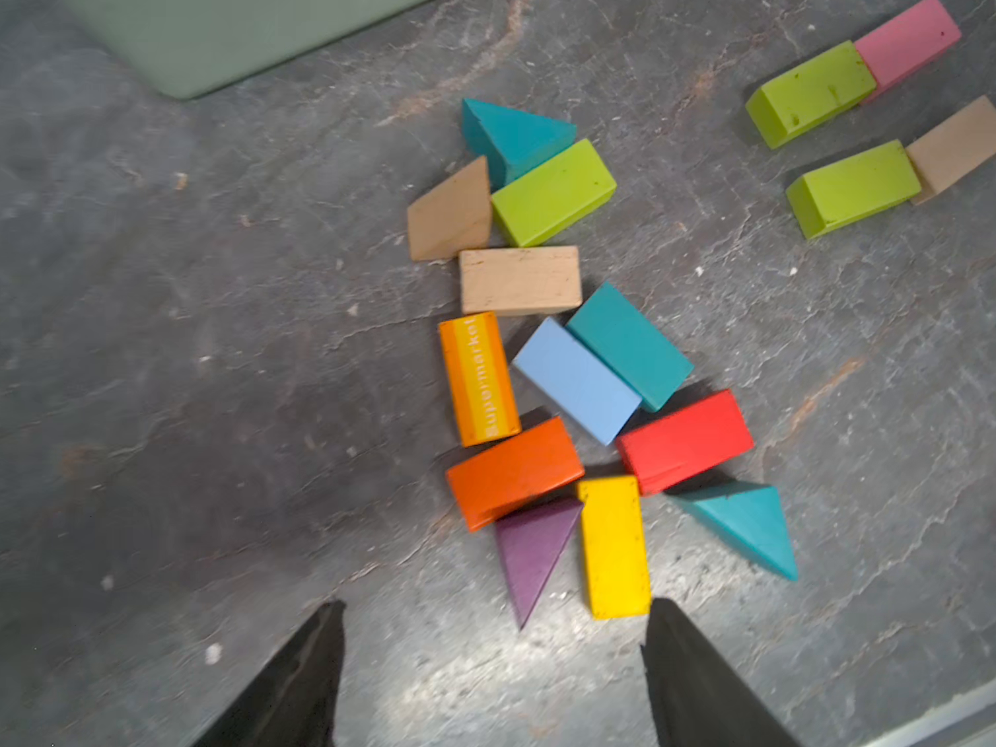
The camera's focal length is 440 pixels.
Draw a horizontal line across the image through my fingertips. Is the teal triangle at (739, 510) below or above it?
Above

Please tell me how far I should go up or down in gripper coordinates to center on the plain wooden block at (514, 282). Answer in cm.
Up 3.1 centimeters

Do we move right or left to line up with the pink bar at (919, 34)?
Right

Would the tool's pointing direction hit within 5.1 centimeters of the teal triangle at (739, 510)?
Nope

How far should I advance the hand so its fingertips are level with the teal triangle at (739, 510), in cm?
9.0 centimeters

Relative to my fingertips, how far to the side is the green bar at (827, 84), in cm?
Right 18.2 centimeters

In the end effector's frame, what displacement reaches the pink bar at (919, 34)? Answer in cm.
Right 23.9 centimeters, up 14.0 centimeters, forward 23.9 centimeters

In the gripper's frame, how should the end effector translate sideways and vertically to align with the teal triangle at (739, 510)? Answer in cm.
Right 11.1 centimeters, down 4.8 centimeters

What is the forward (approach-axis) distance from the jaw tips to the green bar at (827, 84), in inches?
8.7 inches

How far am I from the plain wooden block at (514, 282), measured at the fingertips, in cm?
15.8 centimeters

